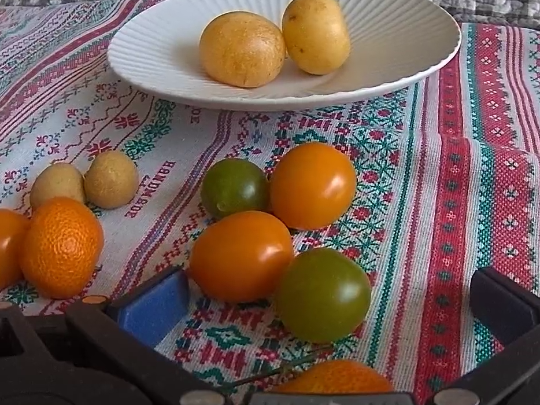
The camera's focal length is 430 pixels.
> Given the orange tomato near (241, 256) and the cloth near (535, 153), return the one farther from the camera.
the cloth
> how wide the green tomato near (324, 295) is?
approx. 2.8 cm
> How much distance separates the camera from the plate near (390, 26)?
approx. 27.7 cm
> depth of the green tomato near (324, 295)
approx. 12.3 cm
